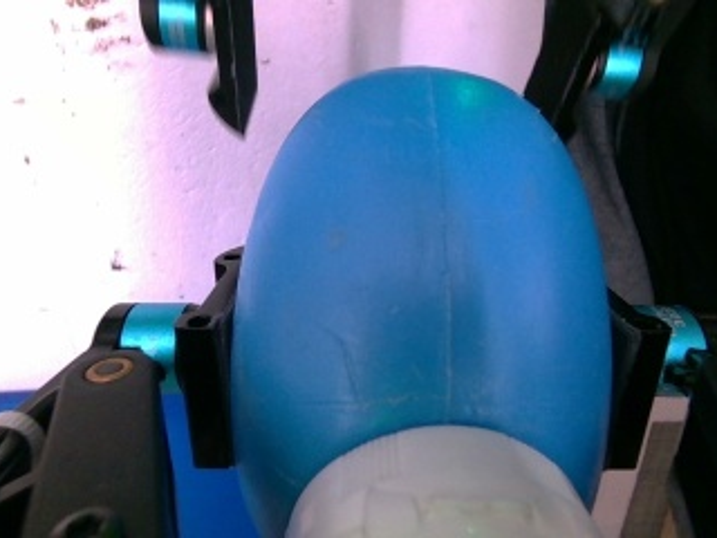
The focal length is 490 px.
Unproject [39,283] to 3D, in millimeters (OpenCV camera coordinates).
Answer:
(-200, 9, 301)

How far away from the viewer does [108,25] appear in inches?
9.97

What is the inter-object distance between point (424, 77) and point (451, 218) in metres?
0.029

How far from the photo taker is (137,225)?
0.958 feet

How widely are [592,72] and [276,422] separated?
118 mm

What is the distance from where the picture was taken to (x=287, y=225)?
74mm

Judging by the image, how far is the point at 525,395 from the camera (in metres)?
0.067

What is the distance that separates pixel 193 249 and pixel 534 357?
26.5cm

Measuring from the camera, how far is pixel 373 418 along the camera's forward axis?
6.4 centimetres

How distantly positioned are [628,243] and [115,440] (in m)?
0.406

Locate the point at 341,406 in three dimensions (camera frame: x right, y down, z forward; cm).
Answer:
(-0.2, 1.8, 6.5)

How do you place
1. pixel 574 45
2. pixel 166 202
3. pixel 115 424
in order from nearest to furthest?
pixel 115 424
pixel 574 45
pixel 166 202

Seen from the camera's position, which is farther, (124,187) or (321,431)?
(124,187)

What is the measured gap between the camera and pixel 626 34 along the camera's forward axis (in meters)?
0.119

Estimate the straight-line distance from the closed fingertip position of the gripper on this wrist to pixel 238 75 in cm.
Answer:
6.9

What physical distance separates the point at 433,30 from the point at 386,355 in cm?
24.6

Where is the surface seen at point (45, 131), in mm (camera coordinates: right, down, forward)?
(-175, -77, 270)

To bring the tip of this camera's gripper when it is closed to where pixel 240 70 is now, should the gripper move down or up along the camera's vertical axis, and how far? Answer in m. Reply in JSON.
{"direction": "up", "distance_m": 0.058}

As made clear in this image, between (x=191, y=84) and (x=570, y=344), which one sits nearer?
(x=570, y=344)

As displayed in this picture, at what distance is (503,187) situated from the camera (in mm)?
73

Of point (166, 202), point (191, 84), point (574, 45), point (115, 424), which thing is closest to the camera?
point (115, 424)

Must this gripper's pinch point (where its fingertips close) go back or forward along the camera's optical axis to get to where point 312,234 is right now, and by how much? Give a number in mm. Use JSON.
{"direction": "back", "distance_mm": 42}

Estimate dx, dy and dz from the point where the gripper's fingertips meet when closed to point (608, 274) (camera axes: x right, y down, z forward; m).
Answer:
(0.194, -0.003, 0.281)

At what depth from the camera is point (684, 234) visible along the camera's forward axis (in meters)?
0.355

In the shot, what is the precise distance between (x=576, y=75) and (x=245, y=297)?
107 millimetres

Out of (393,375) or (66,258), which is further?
(66,258)

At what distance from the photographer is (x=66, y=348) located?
31.7 centimetres
